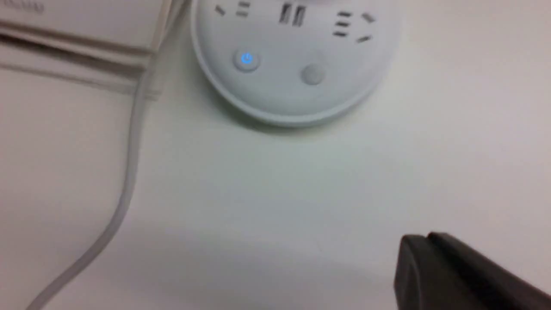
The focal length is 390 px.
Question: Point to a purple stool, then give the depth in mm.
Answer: I'd need a view that shows the purple stool, and this one doesn't.

Question: How far is the blue-lit button from where the picture was taken?
Answer: 244 mm

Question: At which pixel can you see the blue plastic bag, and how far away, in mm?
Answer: This image doesn't seem to have a blue plastic bag in it.

